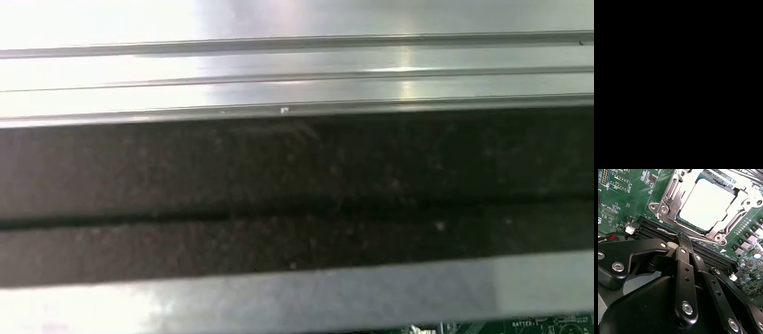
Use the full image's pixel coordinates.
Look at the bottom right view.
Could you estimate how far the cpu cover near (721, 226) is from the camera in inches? 6.0 inches
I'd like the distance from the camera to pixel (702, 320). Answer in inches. 2.8 inches
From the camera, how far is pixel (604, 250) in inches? 3.0 inches
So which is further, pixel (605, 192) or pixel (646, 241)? Pixel (605, 192)
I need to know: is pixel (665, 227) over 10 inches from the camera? Nope
